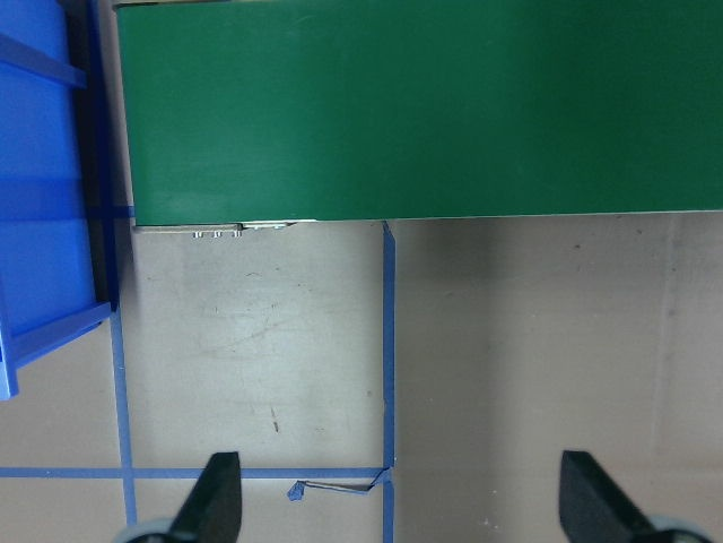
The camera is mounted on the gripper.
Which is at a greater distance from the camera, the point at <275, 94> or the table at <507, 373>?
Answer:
Probably the table at <507, 373>.
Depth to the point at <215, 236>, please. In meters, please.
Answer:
About 0.446m from the camera.
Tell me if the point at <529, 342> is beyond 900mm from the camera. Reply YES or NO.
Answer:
NO
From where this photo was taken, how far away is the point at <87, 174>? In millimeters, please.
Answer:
Somewhere near 439mm.
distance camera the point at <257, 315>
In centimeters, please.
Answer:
The depth is 45.7cm.
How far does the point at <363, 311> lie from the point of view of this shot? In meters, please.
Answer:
Depth: 0.456m.
